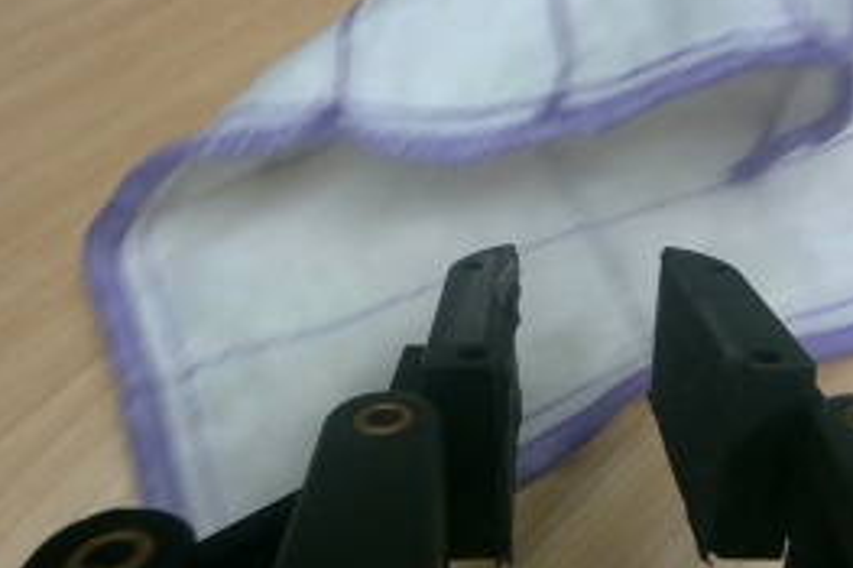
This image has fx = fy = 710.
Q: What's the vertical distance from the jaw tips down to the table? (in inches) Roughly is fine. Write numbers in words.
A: One inch.
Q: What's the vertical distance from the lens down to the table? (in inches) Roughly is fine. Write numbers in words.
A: Five inches.
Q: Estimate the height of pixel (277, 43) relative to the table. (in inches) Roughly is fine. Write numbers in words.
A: Zero inches.
